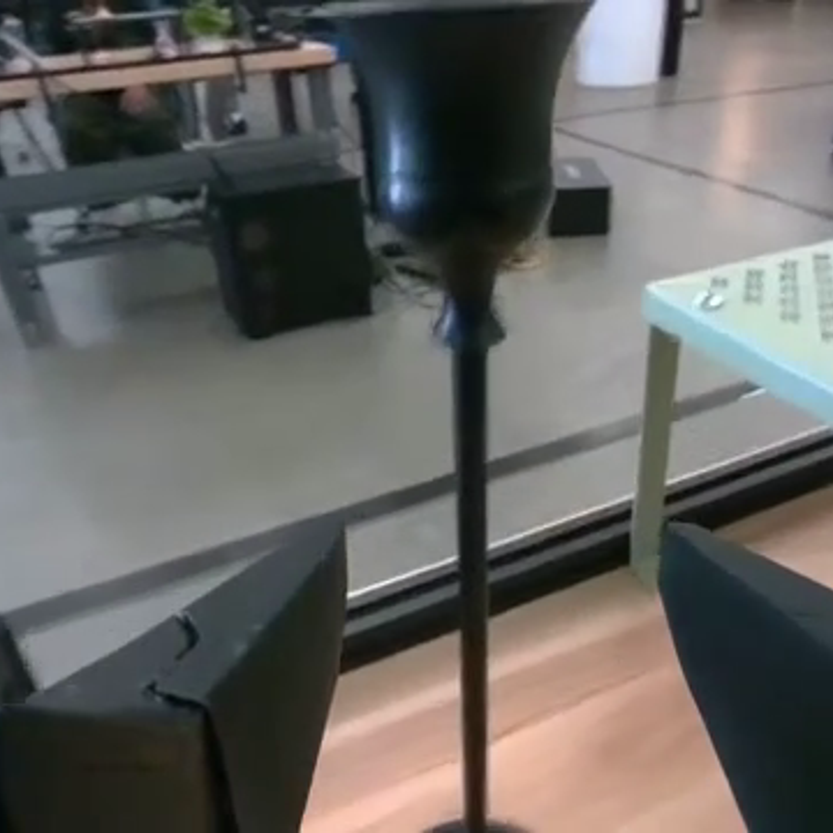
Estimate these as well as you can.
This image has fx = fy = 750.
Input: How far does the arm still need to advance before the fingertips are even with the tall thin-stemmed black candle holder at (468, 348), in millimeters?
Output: About 14 millimeters
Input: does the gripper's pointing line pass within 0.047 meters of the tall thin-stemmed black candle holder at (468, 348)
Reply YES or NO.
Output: YES
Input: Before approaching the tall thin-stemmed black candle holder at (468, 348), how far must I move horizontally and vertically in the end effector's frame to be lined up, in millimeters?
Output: 6 millimeters left; 27 millimeters up
